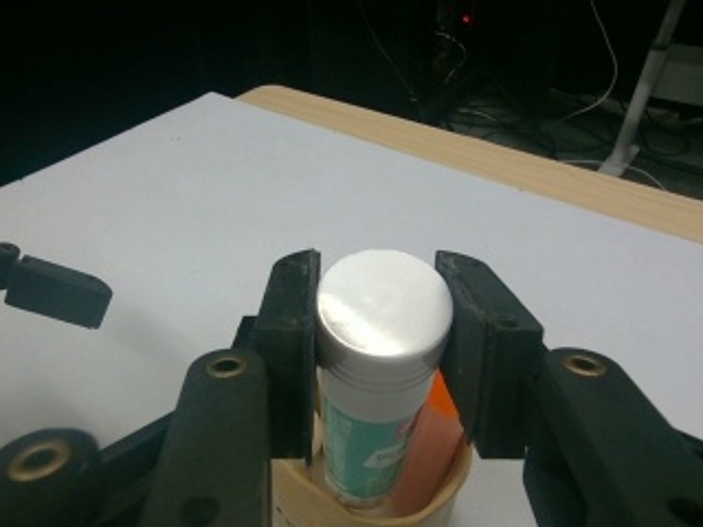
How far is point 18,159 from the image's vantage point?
1.071 meters

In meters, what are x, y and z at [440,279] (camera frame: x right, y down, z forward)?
(0.018, 0.003, 0.096)

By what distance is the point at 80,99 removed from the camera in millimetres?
1158

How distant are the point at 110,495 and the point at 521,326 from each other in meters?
0.062

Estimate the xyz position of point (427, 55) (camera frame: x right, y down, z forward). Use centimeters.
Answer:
(26.9, -74.1, 170.6)

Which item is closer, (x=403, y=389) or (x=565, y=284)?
(x=403, y=389)

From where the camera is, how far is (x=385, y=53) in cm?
144.8

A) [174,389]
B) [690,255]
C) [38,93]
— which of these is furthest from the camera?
[38,93]

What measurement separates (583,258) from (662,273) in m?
0.048

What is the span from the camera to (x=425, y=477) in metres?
0.165

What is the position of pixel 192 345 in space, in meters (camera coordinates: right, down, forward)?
(-0.098, 0.051, 0.290)

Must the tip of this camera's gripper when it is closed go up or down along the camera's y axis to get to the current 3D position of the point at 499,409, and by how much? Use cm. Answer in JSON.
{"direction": "down", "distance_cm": 1.7}

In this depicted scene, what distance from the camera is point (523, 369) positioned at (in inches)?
2.98

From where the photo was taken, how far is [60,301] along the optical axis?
0.204m

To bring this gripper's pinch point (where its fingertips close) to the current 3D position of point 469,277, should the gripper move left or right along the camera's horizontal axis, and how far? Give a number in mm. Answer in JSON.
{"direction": "right", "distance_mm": 18}

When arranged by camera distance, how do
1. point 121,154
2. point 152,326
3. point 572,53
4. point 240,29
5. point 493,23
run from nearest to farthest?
1. point 152,326
2. point 121,154
3. point 240,29
4. point 572,53
5. point 493,23

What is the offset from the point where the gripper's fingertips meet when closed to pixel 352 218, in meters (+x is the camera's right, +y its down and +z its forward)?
(-0.004, -0.042, 0.270)

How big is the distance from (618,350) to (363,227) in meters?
0.188

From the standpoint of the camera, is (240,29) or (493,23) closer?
(240,29)

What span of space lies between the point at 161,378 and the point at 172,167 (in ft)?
0.813

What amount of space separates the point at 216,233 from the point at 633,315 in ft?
0.965

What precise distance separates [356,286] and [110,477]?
52 mm

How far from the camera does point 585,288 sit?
12.35 inches

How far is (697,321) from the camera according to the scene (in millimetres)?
291

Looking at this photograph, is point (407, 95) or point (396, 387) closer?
point (396, 387)

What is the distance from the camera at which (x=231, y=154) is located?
46.7cm

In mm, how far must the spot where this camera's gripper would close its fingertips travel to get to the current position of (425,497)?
95
